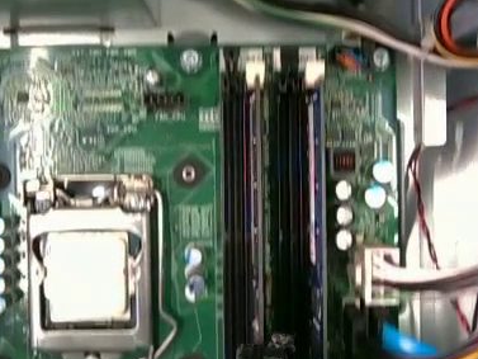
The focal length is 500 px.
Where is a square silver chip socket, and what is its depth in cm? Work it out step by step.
Pixel: (88, 282)
Opposite edges: (90, 207), (90, 352)
Apparent size = 352 - 207 = 145 px
Actual size: about 5.5 cm
Depth = focal length * actual size / apparent size = 500 * 5.5 / 145 = 19.0 cm
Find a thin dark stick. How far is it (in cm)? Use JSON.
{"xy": [311, 201], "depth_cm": 17.6}
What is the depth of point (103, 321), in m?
0.19
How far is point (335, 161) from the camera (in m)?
0.19
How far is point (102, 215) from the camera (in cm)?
18.9
